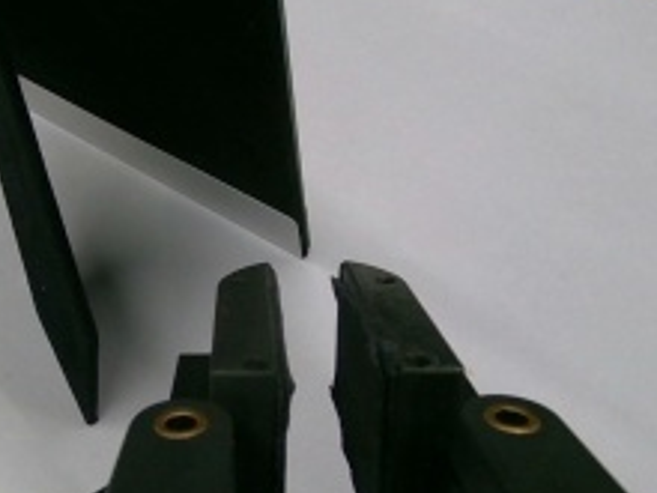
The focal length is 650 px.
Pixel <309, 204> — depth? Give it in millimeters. around 245 millimeters
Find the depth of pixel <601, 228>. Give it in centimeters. around 25.3 centimeters
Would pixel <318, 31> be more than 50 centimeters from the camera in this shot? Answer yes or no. no
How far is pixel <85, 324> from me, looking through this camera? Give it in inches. around 6.3 inches
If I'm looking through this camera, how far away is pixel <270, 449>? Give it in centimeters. around 7.6 centimeters
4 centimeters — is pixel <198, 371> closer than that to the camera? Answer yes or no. no
